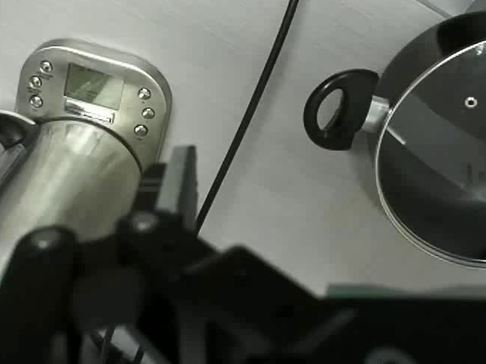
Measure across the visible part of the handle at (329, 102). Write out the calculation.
True size ~ 5.4 cm
Opposite edges: (309, 96), (366, 115)
Size in the image = sqrt((366 - 309)**2 + (115 - 96)**2) = 60 px
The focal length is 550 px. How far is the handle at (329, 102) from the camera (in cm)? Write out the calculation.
Depth = focal length * true size / size in the image = 550 * 5.4 / 60 = 49.5 cm
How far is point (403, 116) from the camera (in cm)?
58.9
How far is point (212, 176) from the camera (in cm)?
66.2
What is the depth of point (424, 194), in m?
0.601
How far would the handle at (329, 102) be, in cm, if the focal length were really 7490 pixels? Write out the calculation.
Depth = focal length * true size / size in the image = 7490 * 5.4 / 60 = 674.1 cm
